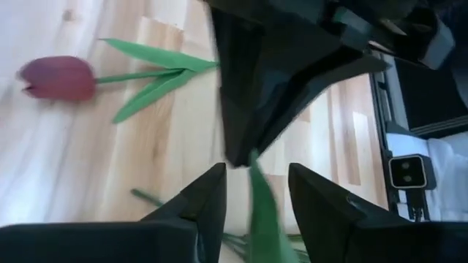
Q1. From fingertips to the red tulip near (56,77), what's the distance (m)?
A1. 0.160m

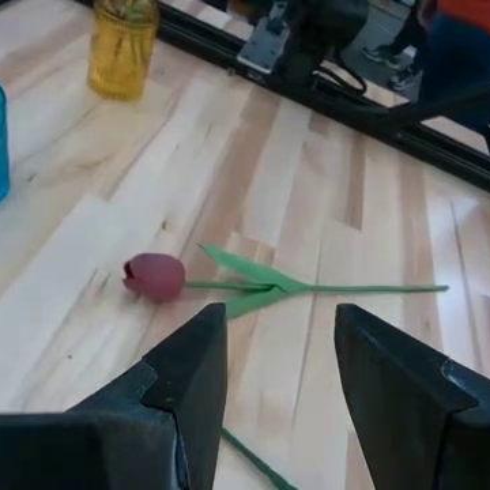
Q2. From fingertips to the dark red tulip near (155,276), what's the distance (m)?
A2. 0.222m

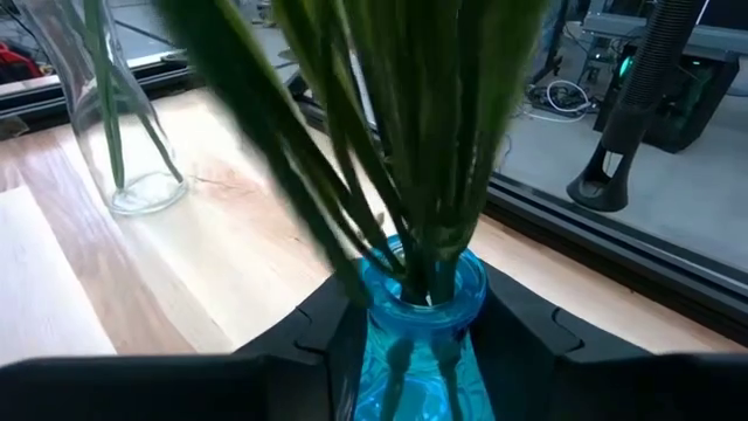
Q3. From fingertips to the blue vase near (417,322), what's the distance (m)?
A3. 0.027m

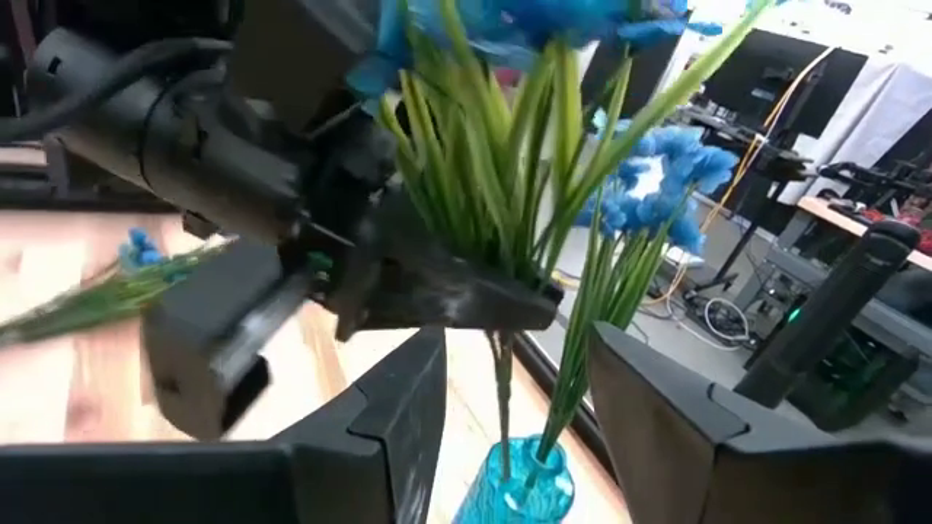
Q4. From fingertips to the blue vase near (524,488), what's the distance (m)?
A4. 0.224m

